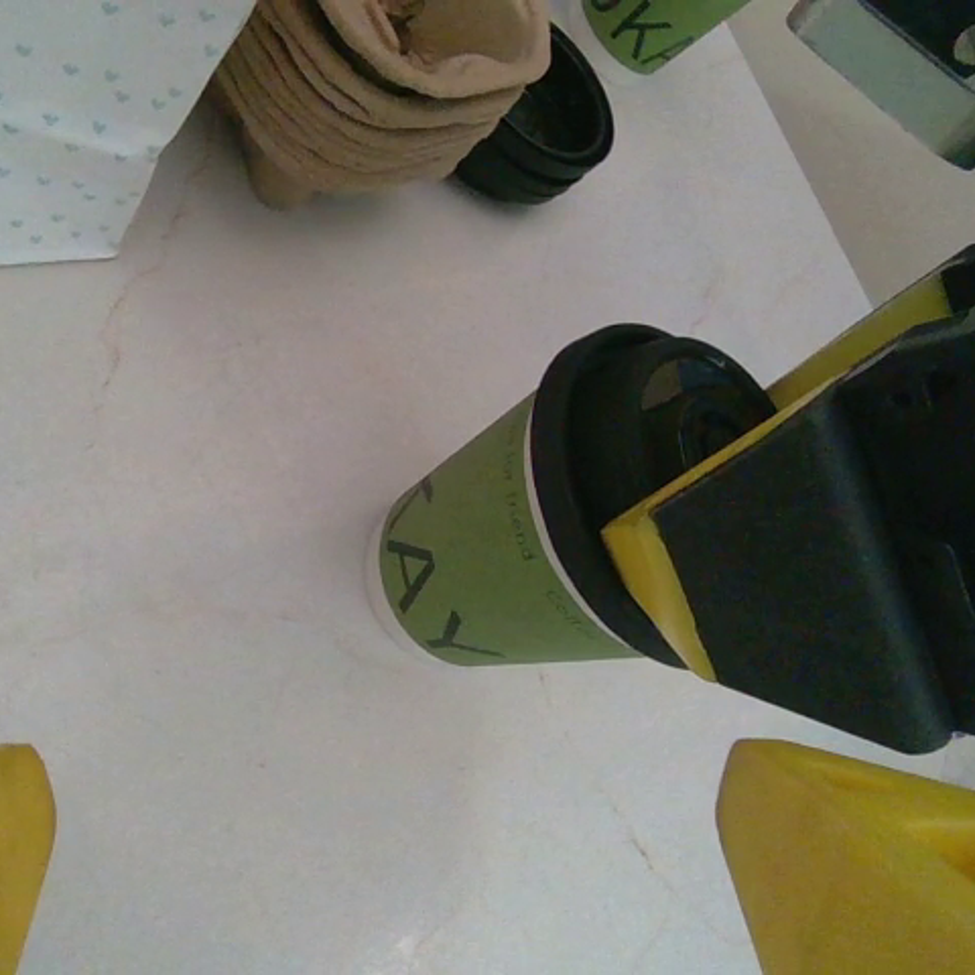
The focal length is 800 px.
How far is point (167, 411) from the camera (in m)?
0.254
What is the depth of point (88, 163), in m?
0.211
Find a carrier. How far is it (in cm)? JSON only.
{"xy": [370, 92], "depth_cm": 23.2}
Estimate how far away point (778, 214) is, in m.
0.538
